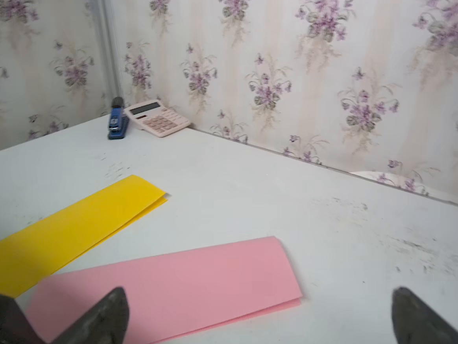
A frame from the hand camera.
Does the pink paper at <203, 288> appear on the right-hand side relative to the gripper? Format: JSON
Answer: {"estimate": false}
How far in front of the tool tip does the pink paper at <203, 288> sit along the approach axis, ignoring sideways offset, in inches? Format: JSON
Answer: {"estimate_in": 6}
